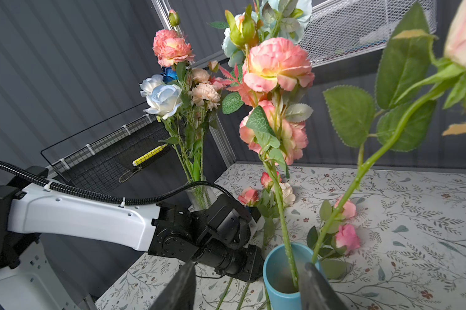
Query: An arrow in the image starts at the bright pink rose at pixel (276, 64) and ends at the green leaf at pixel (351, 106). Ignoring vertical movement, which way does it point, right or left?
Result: Right
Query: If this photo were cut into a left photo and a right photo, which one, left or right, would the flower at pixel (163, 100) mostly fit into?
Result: Left
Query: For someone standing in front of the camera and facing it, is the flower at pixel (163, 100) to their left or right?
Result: Right
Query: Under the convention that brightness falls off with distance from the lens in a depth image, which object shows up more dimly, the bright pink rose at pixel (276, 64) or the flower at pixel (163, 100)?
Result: The flower
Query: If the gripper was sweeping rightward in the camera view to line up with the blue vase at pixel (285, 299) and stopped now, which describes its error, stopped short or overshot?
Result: Stopped short
